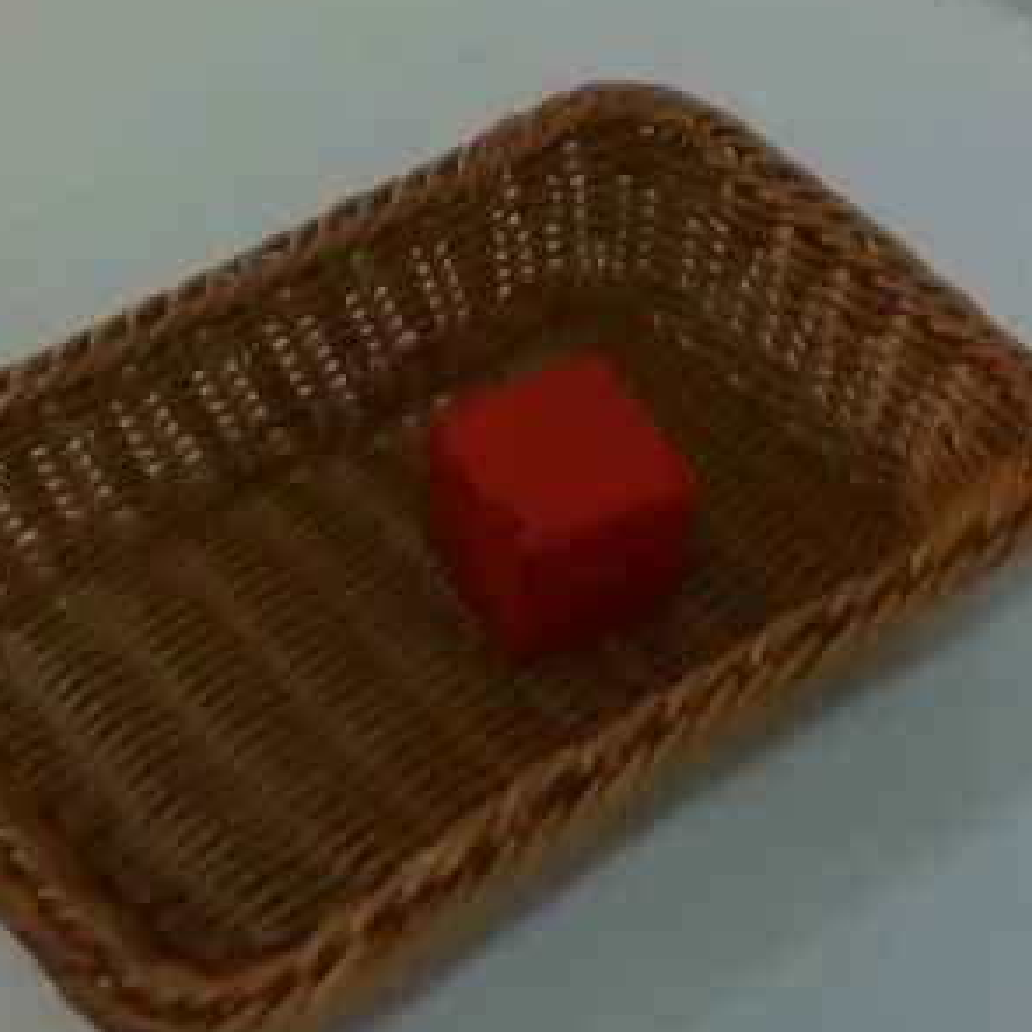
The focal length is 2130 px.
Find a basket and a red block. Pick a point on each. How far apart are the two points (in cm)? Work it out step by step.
Basket: pixel (120, 596), depth ≈ 55.6 cm
Red block: pixel (557, 488), depth ≈ 50.7 cm
Offset across the image ≈ 11.3 cm
Depth offset = 55.6 - 50.7 = 4.9 cm
Total distance = √(offset across the image² + depth offset²) = √(11.3² + 4.9²) = 12.3 cm
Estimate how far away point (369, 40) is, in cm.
72.2
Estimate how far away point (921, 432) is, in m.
0.560
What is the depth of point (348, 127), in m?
0.695
